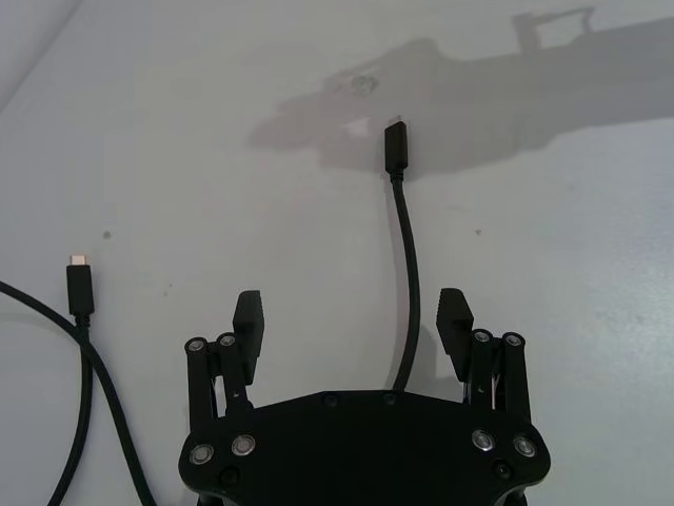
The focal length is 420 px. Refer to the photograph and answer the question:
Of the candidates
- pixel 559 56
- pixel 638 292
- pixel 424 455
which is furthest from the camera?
pixel 559 56

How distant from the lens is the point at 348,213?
23.8cm

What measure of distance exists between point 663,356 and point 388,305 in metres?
0.123

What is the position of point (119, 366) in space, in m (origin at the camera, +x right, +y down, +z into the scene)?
(-0.118, 0.061, 0.225)

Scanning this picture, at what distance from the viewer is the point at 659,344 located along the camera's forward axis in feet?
0.596

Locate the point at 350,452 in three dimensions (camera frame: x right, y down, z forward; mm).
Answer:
(3, 47, 99)

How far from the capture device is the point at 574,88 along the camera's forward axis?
25.5 cm

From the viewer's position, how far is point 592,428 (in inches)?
6.71

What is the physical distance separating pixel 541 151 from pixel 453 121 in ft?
0.178

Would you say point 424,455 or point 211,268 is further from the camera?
point 211,268

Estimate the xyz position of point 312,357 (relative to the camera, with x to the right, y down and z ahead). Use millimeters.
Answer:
(-12, 51, 206)

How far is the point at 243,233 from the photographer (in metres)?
0.241

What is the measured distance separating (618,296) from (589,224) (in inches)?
1.56

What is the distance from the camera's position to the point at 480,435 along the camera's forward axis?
103 mm

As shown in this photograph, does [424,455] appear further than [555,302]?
No

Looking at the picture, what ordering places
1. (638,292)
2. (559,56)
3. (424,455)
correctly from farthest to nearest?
(559,56) → (638,292) → (424,455)

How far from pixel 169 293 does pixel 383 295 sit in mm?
123

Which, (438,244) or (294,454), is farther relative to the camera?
(438,244)

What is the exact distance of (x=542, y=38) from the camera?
28.0 centimetres

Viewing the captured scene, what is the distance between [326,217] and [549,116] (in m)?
0.146

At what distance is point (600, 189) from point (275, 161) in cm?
18.7

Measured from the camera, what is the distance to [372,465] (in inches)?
3.79

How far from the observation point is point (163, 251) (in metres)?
0.250
